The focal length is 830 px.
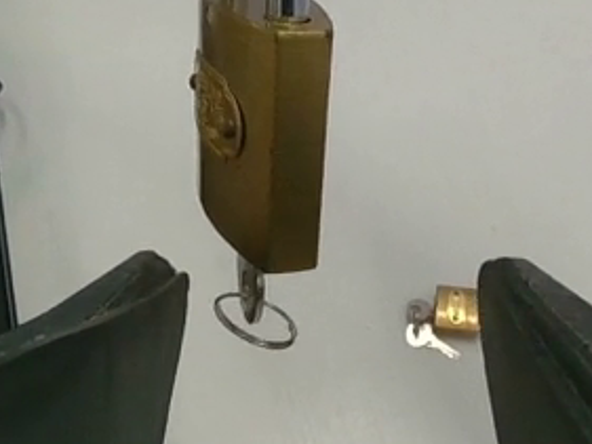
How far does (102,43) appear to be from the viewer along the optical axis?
0.68 m

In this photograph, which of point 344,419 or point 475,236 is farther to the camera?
point 475,236

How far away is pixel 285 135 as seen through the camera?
13.0 centimetres

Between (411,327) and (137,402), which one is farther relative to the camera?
(411,327)

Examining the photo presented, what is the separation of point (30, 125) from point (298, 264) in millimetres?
520

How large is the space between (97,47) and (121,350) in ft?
1.97

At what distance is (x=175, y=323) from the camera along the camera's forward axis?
148 mm

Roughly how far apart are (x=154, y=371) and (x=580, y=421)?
0.217 ft

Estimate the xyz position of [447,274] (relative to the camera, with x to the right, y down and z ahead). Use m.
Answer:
(0.095, 0.033, 0.516)

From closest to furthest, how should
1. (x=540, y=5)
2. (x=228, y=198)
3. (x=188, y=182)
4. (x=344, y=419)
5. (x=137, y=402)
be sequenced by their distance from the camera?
1. (x=137, y=402)
2. (x=228, y=198)
3. (x=344, y=419)
4. (x=188, y=182)
5. (x=540, y=5)

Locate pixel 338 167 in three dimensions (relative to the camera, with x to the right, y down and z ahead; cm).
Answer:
(3.0, -3.9, 57.9)

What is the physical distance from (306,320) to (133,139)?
0.20 m

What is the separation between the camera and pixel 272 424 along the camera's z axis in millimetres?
459

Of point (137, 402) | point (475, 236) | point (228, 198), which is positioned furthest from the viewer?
point (475, 236)

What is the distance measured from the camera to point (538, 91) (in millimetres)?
622

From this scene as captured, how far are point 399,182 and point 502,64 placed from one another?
0.15 m

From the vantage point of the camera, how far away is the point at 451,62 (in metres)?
0.65

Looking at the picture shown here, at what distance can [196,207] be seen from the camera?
56.0 centimetres

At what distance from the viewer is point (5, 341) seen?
0.10 metres

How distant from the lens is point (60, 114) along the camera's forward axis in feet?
2.05

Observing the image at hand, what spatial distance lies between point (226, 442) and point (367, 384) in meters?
0.08

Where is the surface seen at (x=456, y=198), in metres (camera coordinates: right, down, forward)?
(0.109, -0.016, 0.555)
